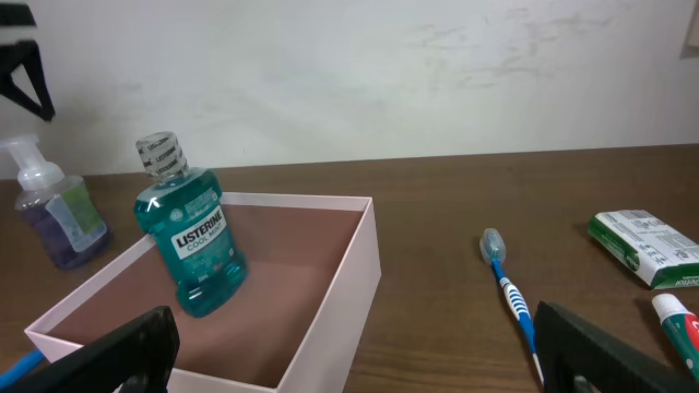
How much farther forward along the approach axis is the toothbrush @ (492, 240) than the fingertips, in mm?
236 mm

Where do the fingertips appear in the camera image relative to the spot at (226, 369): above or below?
above

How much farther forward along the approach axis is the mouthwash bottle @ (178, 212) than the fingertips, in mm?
192 mm

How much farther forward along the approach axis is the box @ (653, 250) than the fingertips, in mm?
188 mm

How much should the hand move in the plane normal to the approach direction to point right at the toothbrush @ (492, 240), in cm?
14.6 cm right / 12.0 cm down

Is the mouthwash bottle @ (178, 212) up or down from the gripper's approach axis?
down

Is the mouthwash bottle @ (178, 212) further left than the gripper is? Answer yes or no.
yes

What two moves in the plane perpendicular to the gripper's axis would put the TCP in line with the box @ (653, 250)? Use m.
0.266 m right / 0.099 m down

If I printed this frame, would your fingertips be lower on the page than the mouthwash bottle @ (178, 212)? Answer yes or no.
yes

